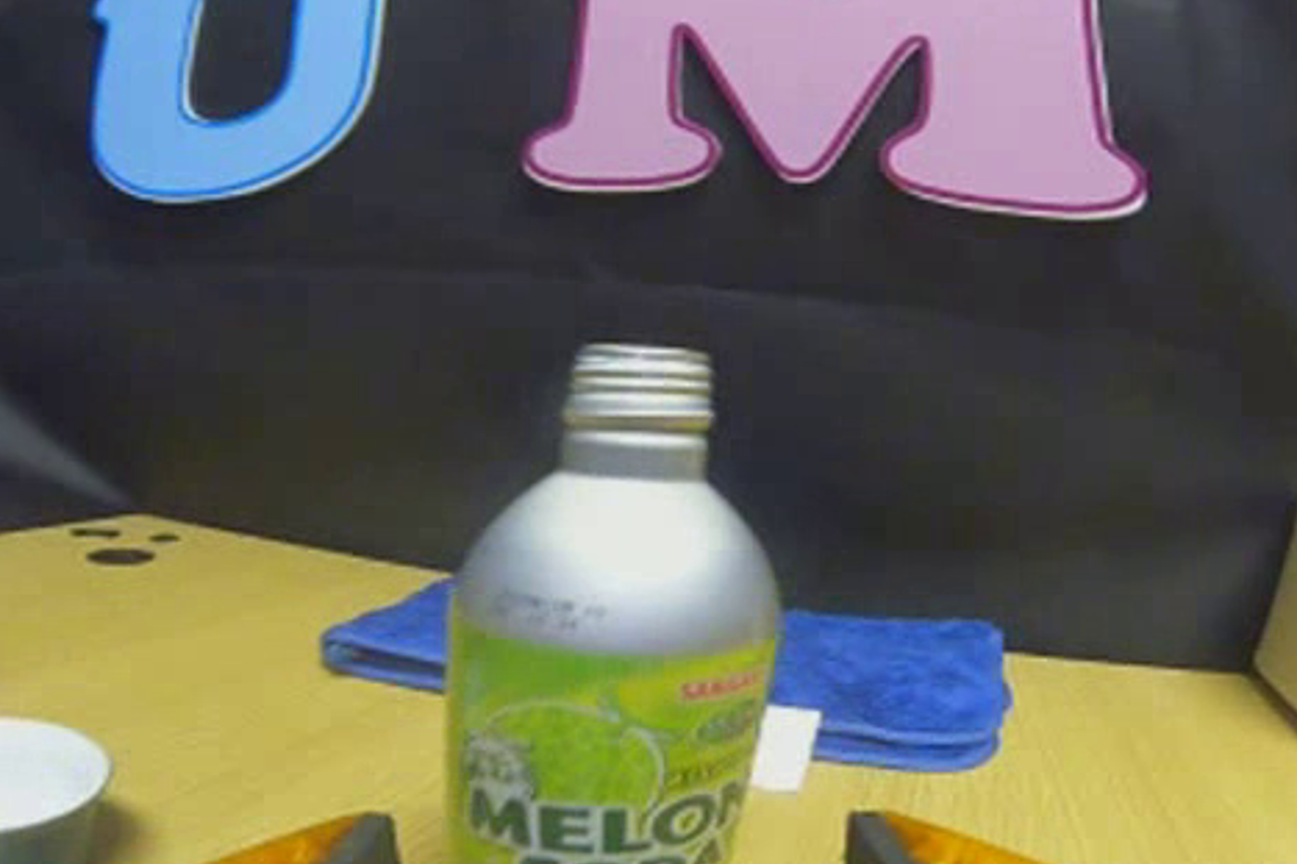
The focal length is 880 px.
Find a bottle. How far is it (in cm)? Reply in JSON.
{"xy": [612, 707], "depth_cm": 14.4}
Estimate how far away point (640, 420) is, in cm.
15.0
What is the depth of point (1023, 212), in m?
0.42
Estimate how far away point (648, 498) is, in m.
0.15
